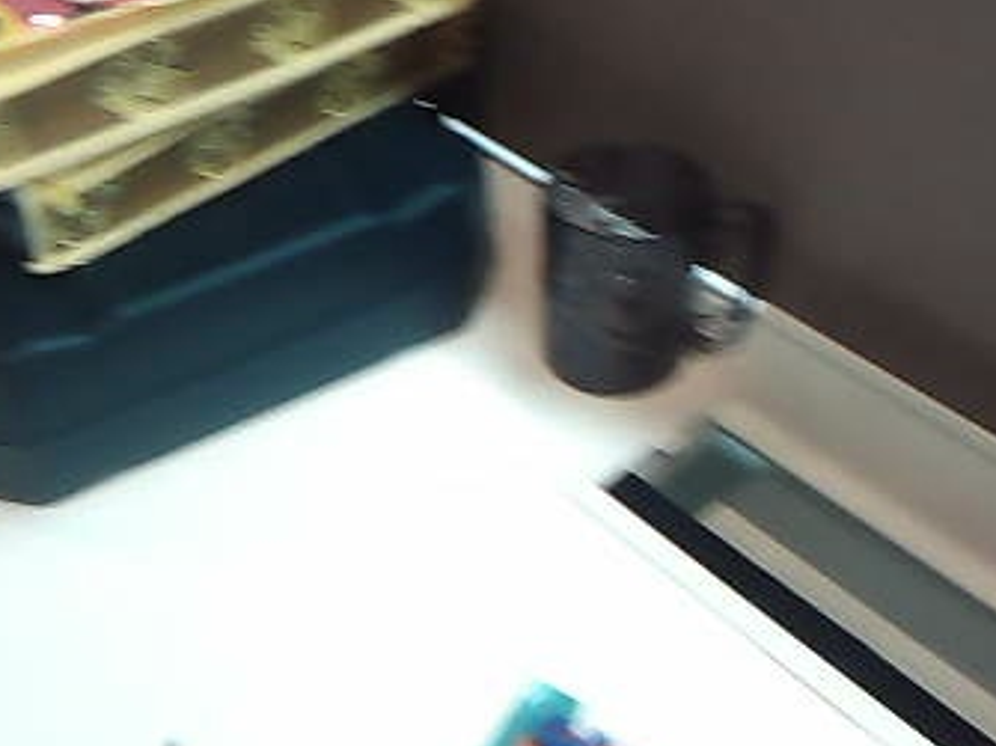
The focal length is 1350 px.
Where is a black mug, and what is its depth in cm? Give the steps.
Pixel: (652, 260)
Endpoints: (657, 147), (657, 381)
Size in the image = 381 - 147 = 234 px
Physical size: about 11.1 cm
Distance from the camera = focal length * physical size / size in the image = 1350 * 11.1 / 234 = 64.0 cm
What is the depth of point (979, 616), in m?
0.54
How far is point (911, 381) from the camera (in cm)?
60.3
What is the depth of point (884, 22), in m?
0.52
